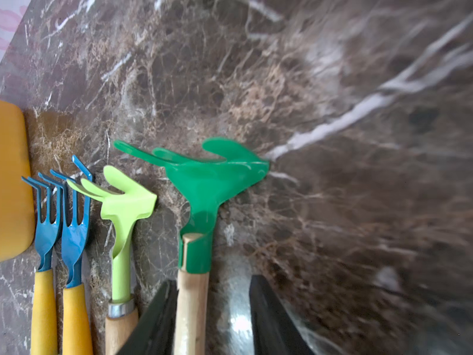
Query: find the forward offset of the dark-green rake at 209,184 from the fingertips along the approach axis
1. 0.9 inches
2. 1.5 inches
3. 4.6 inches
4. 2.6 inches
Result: 2
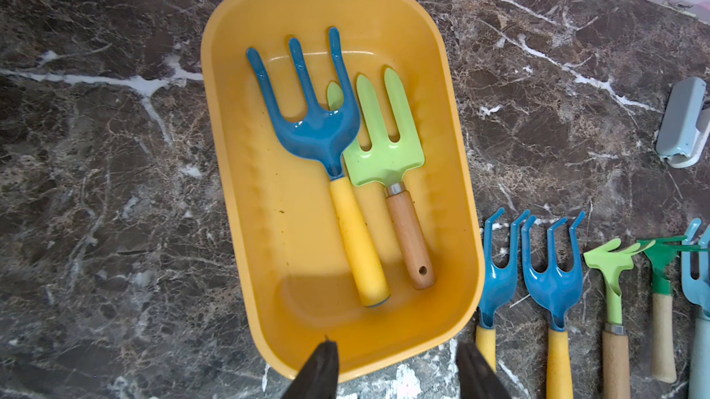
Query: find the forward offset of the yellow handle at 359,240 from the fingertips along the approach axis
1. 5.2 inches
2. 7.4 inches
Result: 1
